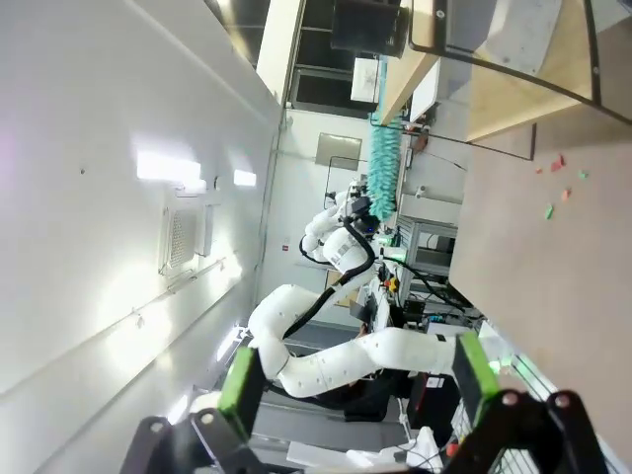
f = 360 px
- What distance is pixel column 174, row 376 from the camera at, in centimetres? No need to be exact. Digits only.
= 322
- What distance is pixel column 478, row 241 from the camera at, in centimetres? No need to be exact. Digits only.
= 89
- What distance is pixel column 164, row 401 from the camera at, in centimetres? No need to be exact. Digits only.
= 303
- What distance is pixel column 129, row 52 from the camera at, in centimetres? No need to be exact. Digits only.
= 204
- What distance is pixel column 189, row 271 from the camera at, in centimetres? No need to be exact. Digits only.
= 350
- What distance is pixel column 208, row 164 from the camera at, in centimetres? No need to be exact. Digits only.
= 360
